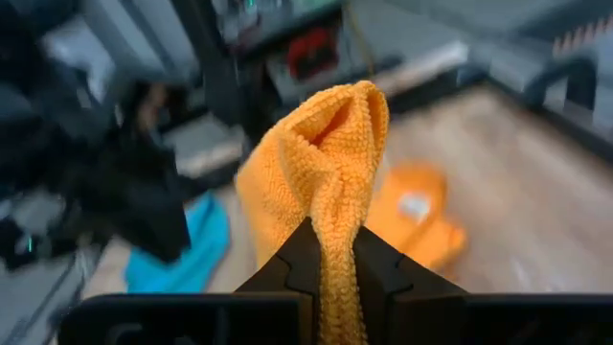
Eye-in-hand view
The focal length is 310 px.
nearest to cam (the surface at [578, 96]|the surface at [495, 273]): The surface at [495, 273]
depth offset the surface at [369, 223] relative to the surface at [298, 175]: 0.210 m
lens-to-folded orange towel at [418, 219] distance: 0.289 m
the surface at [325, 315] camera distance: 0.081 m
